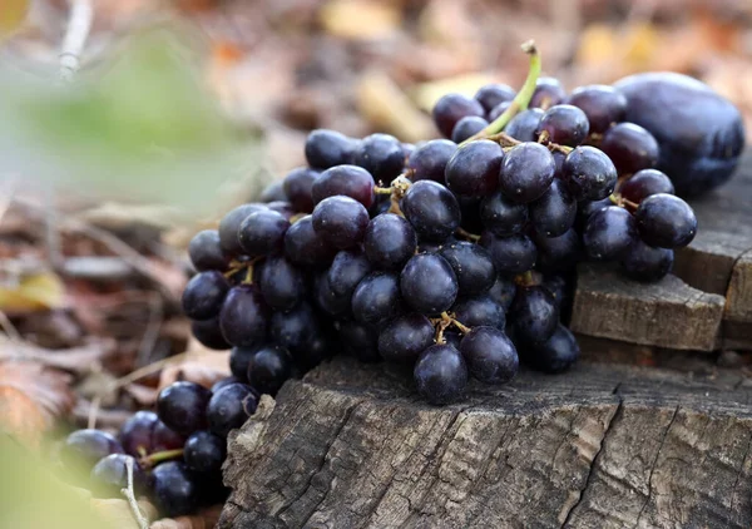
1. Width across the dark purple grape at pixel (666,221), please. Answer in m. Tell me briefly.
0.019 m or so.
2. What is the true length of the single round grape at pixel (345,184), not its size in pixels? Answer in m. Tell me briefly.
That's around 0.021 m.
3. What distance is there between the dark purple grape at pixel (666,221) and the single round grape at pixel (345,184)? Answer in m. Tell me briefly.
~0.116 m
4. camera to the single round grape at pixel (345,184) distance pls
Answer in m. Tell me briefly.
It's 0.462 m away.
